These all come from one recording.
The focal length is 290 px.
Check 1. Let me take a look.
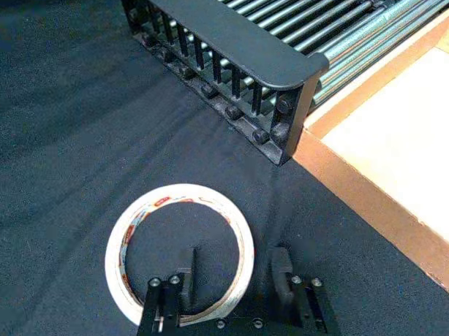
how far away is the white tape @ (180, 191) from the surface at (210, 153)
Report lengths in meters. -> Roughly 0.042 meters.
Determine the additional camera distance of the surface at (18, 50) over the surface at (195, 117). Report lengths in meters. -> Roughly 0.057 meters.
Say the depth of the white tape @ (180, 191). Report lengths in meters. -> Roughly 0.200 meters.
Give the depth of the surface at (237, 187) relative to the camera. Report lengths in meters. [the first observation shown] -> Roughly 0.210 meters.
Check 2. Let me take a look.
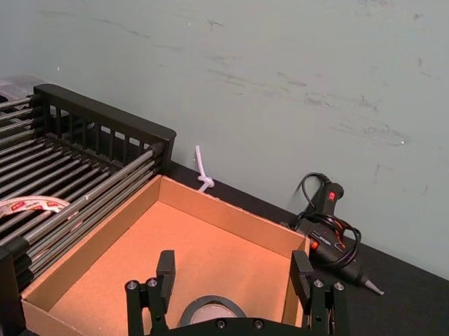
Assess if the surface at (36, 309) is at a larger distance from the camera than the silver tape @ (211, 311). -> No.
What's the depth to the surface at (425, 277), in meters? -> Roughly 0.381 meters.
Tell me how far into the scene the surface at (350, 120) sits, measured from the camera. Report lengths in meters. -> Roughly 0.366 meters.
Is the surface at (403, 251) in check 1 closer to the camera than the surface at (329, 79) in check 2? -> Yes.
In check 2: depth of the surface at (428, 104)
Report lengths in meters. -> Roughly 0.329 meters.
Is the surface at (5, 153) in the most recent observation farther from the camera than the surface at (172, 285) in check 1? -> Yes.
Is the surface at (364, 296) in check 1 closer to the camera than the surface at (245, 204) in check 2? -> Yes.
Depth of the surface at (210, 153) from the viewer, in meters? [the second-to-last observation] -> Roughly 0.225 meters.
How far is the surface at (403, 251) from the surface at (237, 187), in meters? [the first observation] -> Roughly 0.114 meters.
